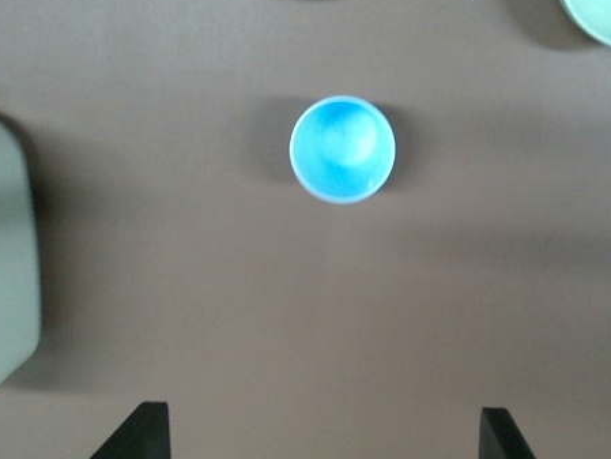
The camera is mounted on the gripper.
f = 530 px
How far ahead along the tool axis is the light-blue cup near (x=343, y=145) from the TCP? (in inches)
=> 12.1
